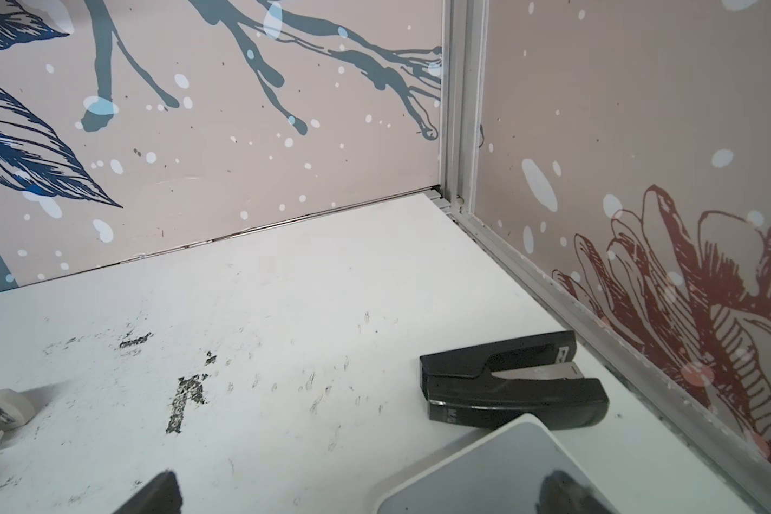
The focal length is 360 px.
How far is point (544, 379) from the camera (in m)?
0.214
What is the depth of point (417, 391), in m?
0.252
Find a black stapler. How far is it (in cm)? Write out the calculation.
Position in the image: (470, 397)
Edge pixels: (427, 400), (583, 377)
Apparent span = sqrt((583 - 427)**2 + (400 - 377)**2) = 158 px
Actual span ~ 9.4 cm
Distance from the camera = focal length * actual span / apparent span = 360 * 9.4 / 158 = 21.4 cm
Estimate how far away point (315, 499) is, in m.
0.203
